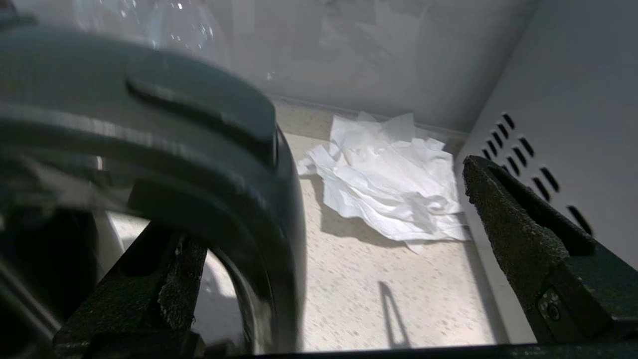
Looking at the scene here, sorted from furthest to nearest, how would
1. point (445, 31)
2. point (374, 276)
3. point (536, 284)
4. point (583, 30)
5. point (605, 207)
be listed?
point (445, 31) > point (374, 276) > point (583, 30) > point (605, 207) > point (536, 284)

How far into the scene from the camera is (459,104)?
398 millimetres

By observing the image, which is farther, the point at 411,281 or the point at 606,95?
the point at 411,281

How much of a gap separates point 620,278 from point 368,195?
0.264 meters

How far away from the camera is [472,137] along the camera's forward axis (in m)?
0.338

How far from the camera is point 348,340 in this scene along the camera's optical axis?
9.57 inches

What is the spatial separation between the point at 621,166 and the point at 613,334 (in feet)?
0.526

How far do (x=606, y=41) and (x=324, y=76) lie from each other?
272 mm

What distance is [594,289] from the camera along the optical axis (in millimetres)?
64

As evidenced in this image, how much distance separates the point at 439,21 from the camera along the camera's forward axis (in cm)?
33.8

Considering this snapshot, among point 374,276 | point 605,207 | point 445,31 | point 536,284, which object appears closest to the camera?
point 536,284

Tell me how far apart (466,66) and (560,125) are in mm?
173

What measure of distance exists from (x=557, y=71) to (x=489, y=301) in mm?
198

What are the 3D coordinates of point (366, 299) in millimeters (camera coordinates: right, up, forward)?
(39, -101, 270)

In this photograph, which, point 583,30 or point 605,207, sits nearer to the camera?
point 605,207

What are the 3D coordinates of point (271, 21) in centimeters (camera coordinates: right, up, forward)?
(-5.5, 18.0, 36.2)

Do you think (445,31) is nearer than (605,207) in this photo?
No

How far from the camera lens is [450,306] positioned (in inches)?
10.94

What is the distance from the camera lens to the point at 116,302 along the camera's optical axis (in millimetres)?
64

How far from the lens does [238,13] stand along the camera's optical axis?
1.185 ft

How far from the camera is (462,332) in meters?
0.262

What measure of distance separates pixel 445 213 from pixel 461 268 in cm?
5.8

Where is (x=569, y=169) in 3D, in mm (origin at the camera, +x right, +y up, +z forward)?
(163, 7, 207)
